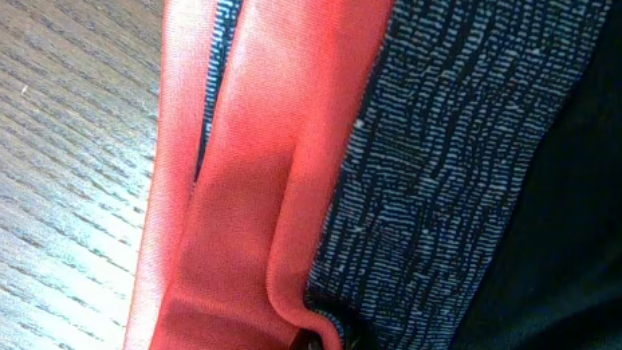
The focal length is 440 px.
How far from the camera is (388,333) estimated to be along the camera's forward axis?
0.330 ft

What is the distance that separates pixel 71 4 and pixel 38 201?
0.041m

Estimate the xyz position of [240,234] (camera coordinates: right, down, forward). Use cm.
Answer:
(-1.5, 1.2, 9.2)

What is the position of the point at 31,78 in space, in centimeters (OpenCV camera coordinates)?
(-5.6, -1.9, 9.1)

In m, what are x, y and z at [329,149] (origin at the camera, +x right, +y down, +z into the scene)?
(0.004, -0.005, 0.090)

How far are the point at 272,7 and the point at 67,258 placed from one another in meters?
0.069

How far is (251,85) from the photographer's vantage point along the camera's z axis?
8.7cm

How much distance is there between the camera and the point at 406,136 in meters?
0.092

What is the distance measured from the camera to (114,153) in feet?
0.308

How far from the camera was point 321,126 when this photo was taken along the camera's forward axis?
0.089 metres

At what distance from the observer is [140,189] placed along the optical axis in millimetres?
95

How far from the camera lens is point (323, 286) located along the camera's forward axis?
3.72 inches

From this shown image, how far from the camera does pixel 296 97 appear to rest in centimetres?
8.8

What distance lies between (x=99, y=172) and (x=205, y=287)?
0.033 metres

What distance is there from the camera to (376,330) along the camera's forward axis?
0.100 m

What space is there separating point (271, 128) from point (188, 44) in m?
0.022

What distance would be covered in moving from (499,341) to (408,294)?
0.029 m
